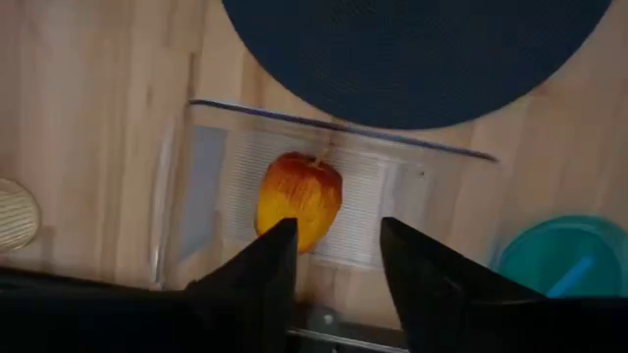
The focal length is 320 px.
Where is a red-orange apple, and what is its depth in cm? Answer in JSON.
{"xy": [299, 197], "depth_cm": 25.6}
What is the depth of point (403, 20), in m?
0.299
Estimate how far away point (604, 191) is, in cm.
31.9
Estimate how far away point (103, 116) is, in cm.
32.4
